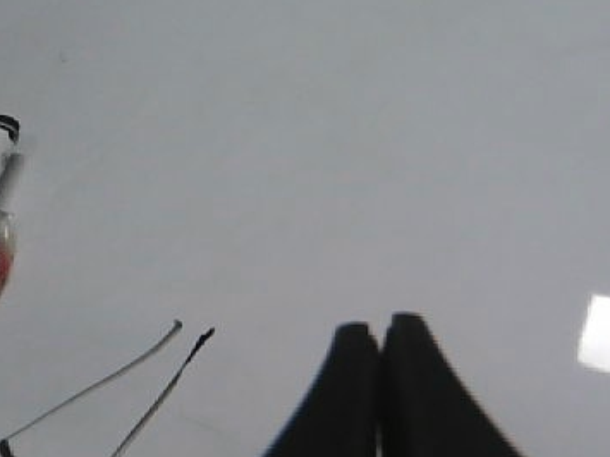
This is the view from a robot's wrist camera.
> Does the spot at pixel <414, 390> appear closer to the camera than the spot at pixel <138, 71> in this picture?
Yes
> Which would the camera see as farther away: the spot at pixel <143, 349> or the spot at pixel <335, 416>?
The spot at pixel <143, 349> is further.
> Distance, the spot at pixel <342, 64> to the spot at pixel <186, 442>? Roughly is fine.
About 7 inches, straight-line.
> What's the distance from my viewpoint to the spot at pixel <342, 64>? Roughly is fine.
Depth: 16 inches.
